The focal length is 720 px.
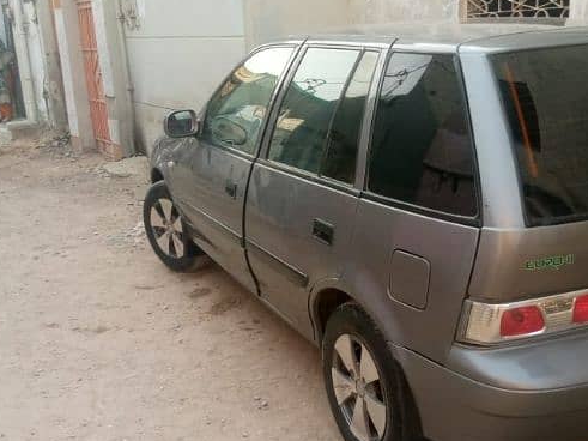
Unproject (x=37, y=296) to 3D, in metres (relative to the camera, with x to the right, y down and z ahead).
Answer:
(-1.83, 0.55, 5.16)

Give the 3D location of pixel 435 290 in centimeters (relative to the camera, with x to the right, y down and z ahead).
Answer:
(45, 22, 228)

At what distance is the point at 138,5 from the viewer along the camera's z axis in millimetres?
9175

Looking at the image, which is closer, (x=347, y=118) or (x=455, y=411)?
(x=455, y=411)

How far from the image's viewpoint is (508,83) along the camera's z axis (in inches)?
89.6

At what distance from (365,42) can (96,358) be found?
238 centimetres

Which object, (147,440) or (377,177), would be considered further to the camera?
(147,440)

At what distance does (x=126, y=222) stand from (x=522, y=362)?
547 cm

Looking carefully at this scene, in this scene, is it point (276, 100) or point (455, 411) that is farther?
point (276, 100)

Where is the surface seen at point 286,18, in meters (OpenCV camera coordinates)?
(-0.07, -1.93, 7.07)

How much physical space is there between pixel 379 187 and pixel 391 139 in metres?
0.18

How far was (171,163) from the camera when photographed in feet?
15.7

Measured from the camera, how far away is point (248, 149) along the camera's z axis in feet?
12.2

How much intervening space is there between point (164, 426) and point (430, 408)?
150 centimetres

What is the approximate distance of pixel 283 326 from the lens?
4.34 m

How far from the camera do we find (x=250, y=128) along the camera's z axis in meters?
3.75

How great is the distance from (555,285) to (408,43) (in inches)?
42.0

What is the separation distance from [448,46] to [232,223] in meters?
1.71

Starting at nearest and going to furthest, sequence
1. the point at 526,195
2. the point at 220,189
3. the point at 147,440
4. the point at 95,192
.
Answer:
the point at 526,195, the point at 147,440, the point at 220,189, the point at 95,192

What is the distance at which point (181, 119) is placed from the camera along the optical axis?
14.4 ft

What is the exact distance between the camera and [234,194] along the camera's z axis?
12.4ft

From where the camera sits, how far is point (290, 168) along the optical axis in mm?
3256

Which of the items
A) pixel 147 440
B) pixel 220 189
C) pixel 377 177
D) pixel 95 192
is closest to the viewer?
pixel 377 177
